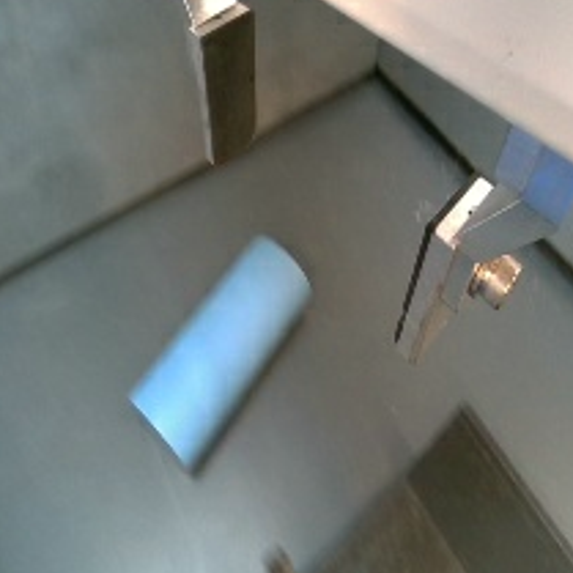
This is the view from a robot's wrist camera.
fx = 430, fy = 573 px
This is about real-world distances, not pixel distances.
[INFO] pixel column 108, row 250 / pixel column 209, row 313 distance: 0.099 m.
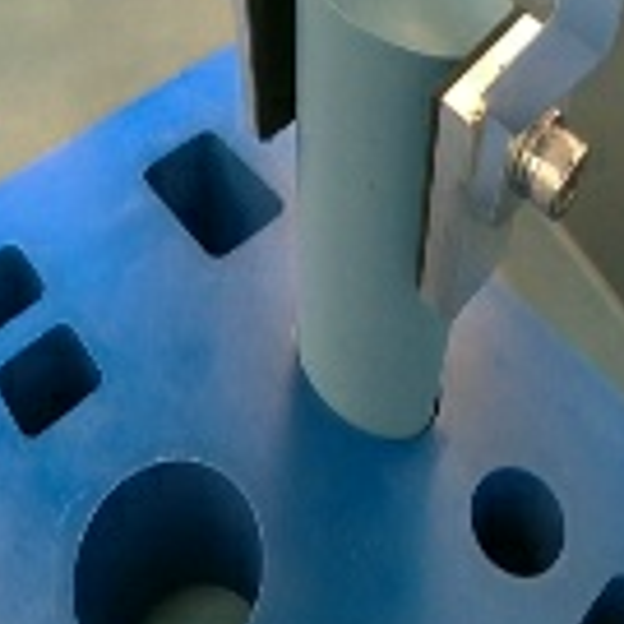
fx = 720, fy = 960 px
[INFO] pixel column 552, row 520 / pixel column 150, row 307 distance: 0.117 m.
